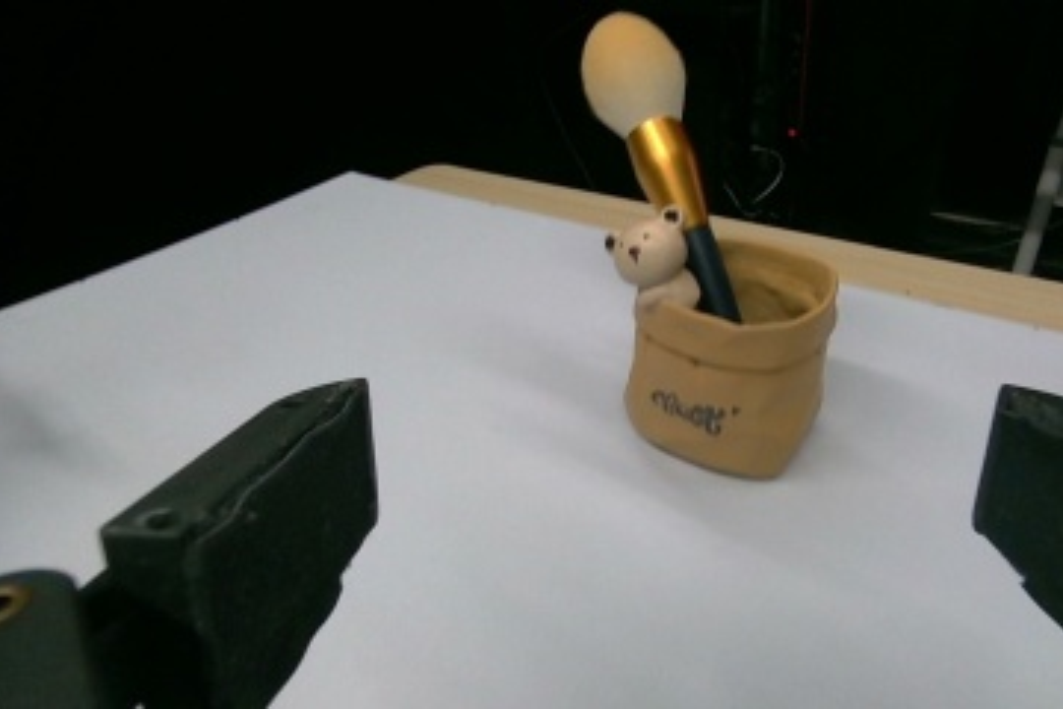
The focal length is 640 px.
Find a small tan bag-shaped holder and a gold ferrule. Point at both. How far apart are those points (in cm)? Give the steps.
Small tan bag-shaped holder: pixel (727, 376), depth ≈ 23.6 cm
Gold ferrule: pixel (659, 152), depth ≈ 25.7 cm
Gap in the image plane ≈ 9.2 cm
Depth gap = 25.7 - 23.6 = 2.1 cm
Distance = √(gap in the image plane² + depth gap²) = √(9.2² + 2.1²) = 9.4 cm
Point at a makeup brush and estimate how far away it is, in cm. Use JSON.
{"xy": [630, 57], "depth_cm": 27.2}
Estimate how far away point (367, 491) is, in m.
0.083
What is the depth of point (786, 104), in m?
1.691
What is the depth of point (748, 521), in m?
0.247
